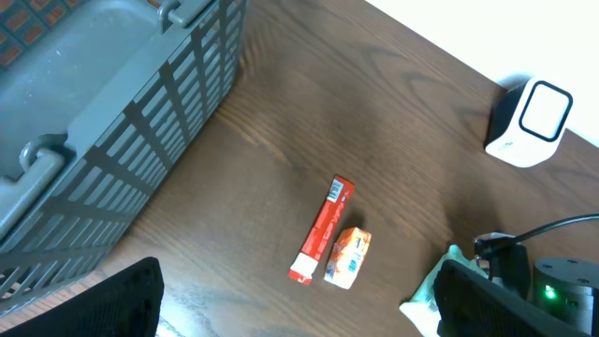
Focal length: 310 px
### How big is the sideways gap from the hand to the grey basket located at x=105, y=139, and which way? Roughly is fine. Reply in plain English.
Relative to the jaws, the side-to-side position of the grey basket is 127 mm left.

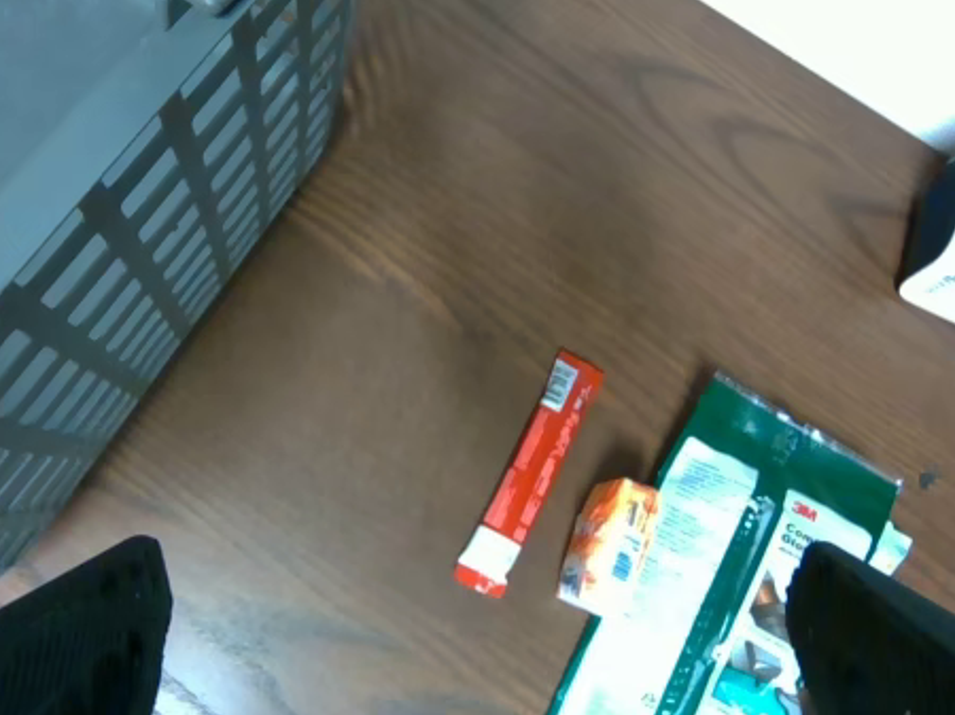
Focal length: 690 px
### How big is the sideways gap from the hand to the grey basket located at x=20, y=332, and which way? Roughly is fine. Reply in plain English.
Relative to the jaws, the side-to-side position of the grey basket is 141 mm left.

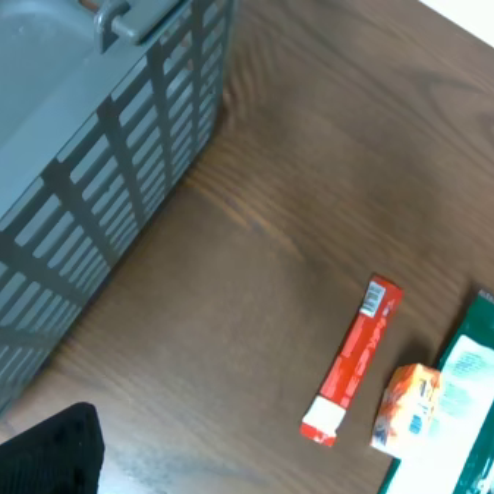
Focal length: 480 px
### How big is the sideways gap from the hand to the grey basket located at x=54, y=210, and which way? Roughly is fine. Reply in plain English.
Relative to the jaws, the side-to-side position of the grey basket is 126 mm left.

